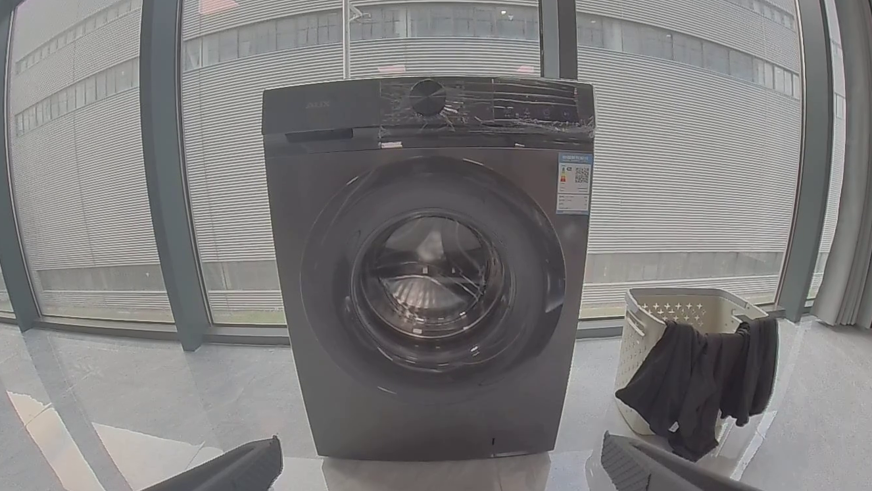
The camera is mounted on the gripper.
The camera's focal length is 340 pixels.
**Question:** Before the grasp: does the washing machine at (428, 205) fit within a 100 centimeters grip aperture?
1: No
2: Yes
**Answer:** 2

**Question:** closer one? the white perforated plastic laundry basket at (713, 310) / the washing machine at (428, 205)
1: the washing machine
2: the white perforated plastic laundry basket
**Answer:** 1

